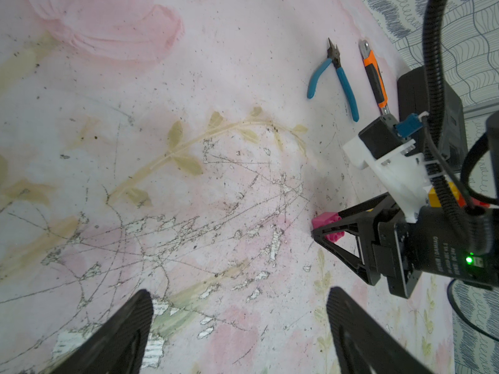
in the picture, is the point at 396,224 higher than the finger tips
yep
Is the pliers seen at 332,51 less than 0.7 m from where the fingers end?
yep
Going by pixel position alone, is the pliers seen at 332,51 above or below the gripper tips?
above
